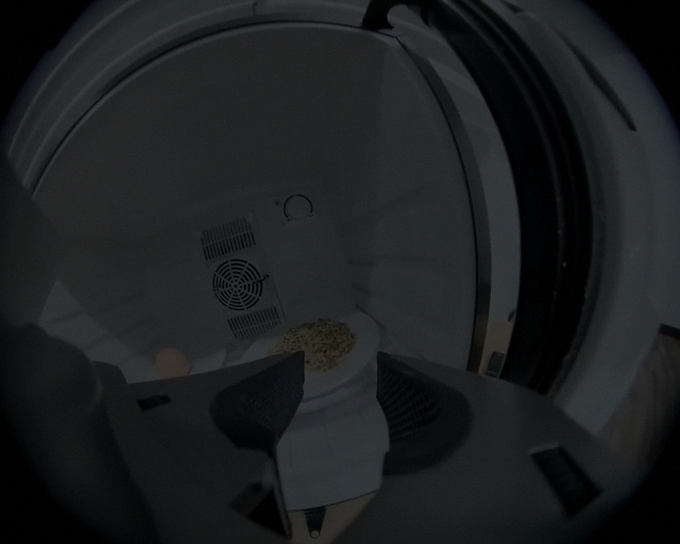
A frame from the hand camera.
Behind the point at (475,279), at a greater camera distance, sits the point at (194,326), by 5.5 inches.
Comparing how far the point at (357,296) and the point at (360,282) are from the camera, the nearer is the point at (360,282).
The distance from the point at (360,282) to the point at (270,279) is 5.5 inches.
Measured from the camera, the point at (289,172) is 7.8 inches away.
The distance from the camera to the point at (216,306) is 8.8 inches.
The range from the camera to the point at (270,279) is 9.5 inches.
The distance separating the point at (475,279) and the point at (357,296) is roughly 7.0 inches.
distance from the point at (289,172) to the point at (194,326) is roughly 11.6 inches
